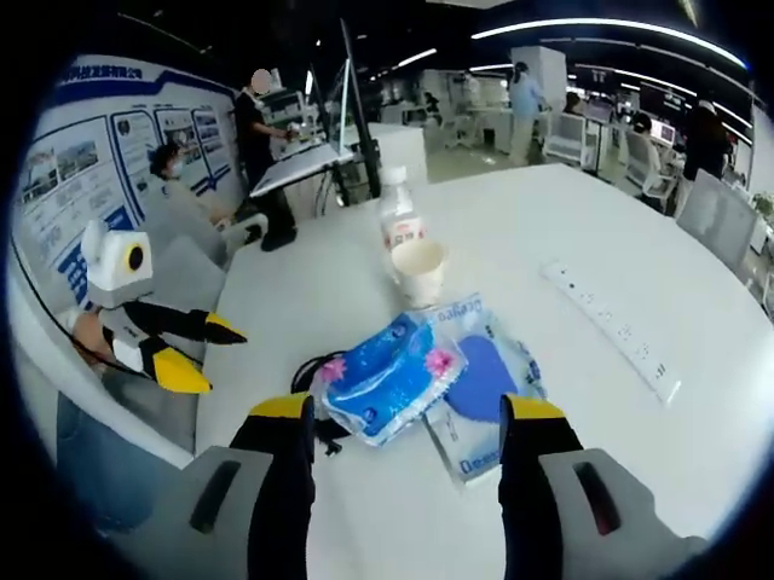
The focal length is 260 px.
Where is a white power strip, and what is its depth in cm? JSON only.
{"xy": [562, 278], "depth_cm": 35.1}
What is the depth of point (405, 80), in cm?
390.6
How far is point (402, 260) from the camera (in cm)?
31.2
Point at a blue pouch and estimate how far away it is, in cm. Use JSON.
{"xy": [382, 383], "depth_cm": 22.7}
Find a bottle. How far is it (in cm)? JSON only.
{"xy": [402, 224], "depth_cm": 32.1}
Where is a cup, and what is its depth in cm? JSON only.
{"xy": [417, 260], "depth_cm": 31.0}
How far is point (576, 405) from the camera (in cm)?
20.5
